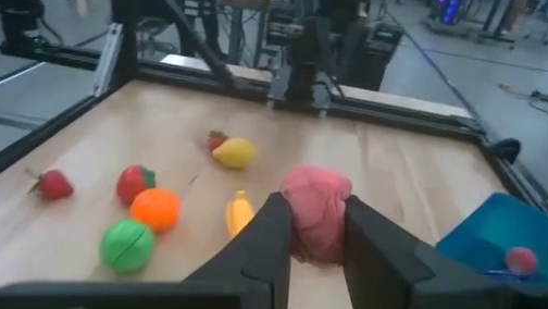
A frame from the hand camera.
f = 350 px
is the spot at x=269, y=99 behind the spot at x=543, y=71 depth-wise no
In terms of distance to the camera, which is greater: the spot at x=424, y=31 or the spot at x=522, y=120? the spot at x=424, y=31
Tell which is farther away: the spot at x=39, y=200 or the spot at x=149, y=113. the spot at x=149, y=113
What depth does the camera see the spot at x=431, y=19 at (m)? approximately 4.91 metres
How distant is the spot at x=522, y=120 from the spot at x=543, y=71 (m)? approximately 1.41 metres
